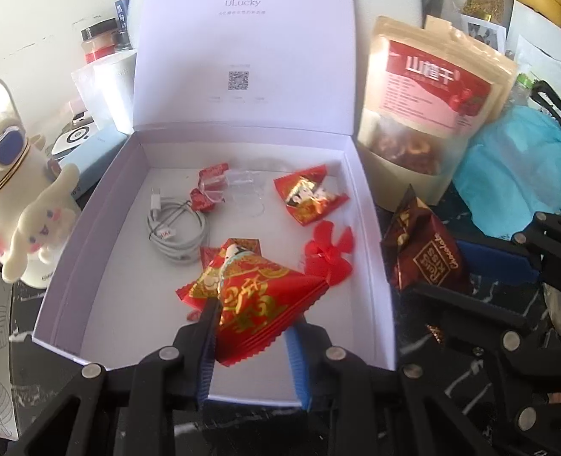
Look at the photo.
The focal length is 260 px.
**Check whether the distance from the camera to the spot at (424,55) is below 71 millimetres.**
No.

**Which one is more distant from the lens: the spot at (135,215) or the spot at (93,367)?**
The spot at (135,215).

**At what distance from the camera does the spot at (67,94) appear? Spell it out.**
Three hundred five millimetres.

**The spot at (304,182) — depth? Spell it out.**
Two hundred twenty-three millimetres.

**What depth would a depth sensor at the camera report for the spot at (236,19)? Spell it out.**
One hundred ninety-two millimetres.

**Find the distance between the spot at (341,229) and the camera. Spell it out.**
Two hundred thirty-three millimetres.

